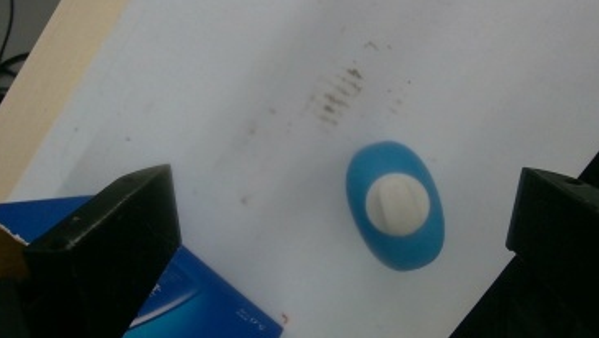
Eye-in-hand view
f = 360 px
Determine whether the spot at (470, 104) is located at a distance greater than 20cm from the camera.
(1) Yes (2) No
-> 1
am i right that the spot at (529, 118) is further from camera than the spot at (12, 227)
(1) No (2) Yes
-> 2
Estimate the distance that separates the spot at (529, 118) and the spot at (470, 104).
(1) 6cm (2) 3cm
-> 1
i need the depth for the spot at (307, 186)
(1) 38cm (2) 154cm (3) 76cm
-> 1
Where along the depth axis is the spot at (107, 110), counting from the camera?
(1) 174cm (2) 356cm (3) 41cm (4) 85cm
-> 3
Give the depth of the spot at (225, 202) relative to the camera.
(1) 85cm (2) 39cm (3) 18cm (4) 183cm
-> 2
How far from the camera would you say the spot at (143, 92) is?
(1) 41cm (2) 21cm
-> 1
